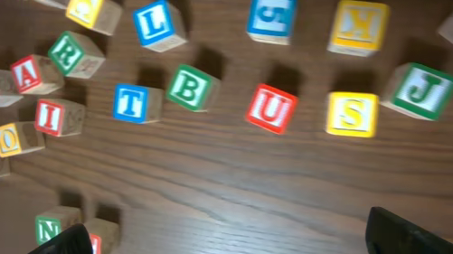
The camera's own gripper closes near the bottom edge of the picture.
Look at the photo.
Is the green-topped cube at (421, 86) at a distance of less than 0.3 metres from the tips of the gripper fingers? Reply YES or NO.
YES.
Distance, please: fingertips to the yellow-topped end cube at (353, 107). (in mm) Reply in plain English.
The yellow-topped end cube at (353, 107) is located 152 millimetres from the end effector's fingertips.
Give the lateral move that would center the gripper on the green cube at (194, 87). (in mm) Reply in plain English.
Lining my fingers up with the green cube at (194, 87) takes a sideways move of 20 millimetres to the left.
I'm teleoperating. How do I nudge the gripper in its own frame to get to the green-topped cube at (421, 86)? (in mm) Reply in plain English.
Using the gripper's own axes, the move from the fingertips to the green-topped cube at (421, 86) is 132 millimetres to the right, 21 millimetres up and 115 millimetres forward.
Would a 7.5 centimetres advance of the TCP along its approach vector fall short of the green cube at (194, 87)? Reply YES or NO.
YES.
